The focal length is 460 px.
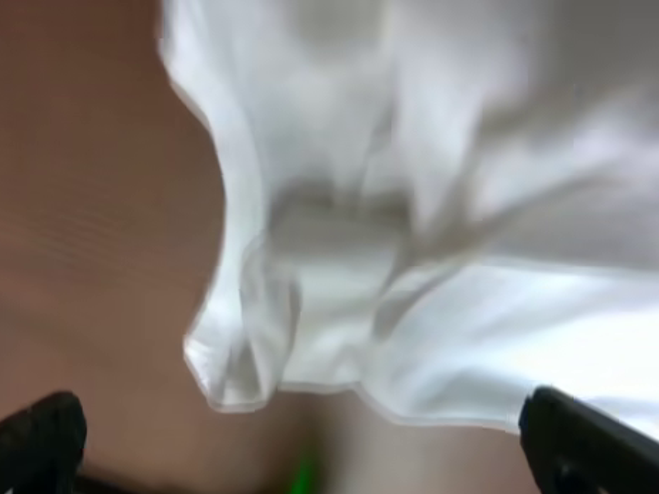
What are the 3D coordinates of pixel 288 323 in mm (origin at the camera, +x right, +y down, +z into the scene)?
(-22, 40, 237)

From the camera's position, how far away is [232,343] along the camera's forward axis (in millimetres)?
241

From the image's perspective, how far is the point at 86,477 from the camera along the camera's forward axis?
363 mm

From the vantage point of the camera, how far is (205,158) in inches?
7.84

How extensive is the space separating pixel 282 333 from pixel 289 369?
5.7cm

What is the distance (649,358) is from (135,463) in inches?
13.25

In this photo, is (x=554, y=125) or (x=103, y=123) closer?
(x=554, y=125)

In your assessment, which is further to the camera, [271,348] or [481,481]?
[481,481]

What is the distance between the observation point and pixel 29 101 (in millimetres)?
202

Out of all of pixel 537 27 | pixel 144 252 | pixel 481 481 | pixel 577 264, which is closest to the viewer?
pixel 537 27

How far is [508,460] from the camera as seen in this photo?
25.6cm

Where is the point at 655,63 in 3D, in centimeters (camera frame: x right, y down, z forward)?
(10.3, -5.8, 15.1)

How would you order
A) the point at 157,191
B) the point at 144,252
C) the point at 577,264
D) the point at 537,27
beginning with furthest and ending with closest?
the point at 144,252 > the point at 157,191 > the point at 577,264 > the point at 537,27

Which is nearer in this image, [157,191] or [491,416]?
[157,191]

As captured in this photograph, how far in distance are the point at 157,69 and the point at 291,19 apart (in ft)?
0.195

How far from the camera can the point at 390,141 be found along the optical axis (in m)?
0.180

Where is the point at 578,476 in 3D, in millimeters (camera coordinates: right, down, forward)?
(42, 39, 80)

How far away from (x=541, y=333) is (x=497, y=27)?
0.427 ft

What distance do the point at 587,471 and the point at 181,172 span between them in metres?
0.182

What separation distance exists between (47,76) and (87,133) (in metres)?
0.028

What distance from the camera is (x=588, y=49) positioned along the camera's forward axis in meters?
0.152

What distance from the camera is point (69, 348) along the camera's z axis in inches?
11.25

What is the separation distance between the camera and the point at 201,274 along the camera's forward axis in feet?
0.763
